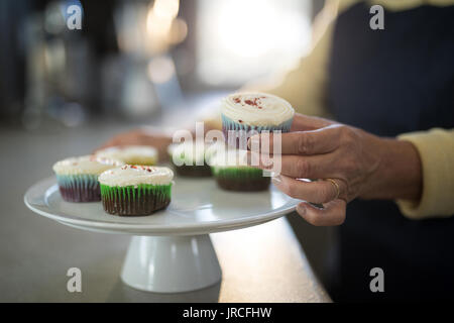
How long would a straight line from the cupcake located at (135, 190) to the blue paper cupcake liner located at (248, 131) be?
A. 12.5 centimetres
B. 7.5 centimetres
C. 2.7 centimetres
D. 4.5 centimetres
A. 12.5 centimetres
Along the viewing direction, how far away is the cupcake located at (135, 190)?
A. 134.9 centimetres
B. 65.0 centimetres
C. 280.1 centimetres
B. 65.0 centimetres
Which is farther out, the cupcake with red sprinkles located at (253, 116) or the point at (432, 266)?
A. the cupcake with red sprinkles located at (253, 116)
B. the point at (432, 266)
B. the point at (432, 266)
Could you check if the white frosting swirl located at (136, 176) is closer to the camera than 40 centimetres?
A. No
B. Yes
A. No
